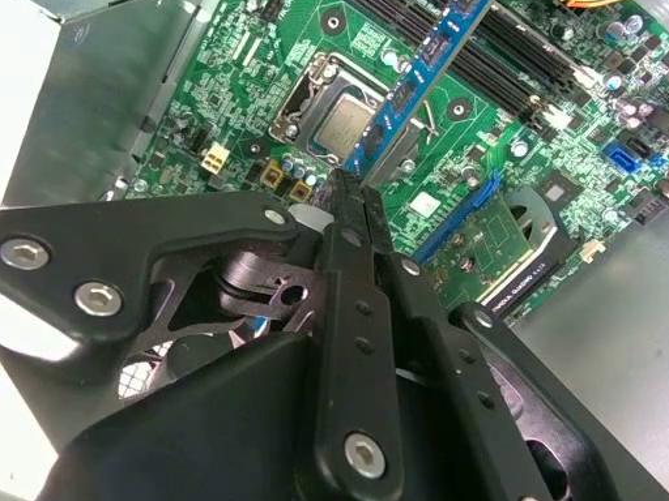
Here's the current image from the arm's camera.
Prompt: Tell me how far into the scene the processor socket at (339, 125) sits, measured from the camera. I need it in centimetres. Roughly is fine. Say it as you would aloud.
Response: Twenty-six centimetres.

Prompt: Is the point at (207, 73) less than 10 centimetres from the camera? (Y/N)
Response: N.

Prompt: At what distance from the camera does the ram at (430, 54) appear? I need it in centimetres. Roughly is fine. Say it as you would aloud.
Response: Eighteen centimetres.

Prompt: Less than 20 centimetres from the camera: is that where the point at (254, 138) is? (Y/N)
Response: N.

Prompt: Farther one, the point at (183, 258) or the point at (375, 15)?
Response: The point at (375, 15).

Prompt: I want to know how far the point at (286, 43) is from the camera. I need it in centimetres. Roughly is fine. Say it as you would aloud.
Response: Twenty-five centimetres.

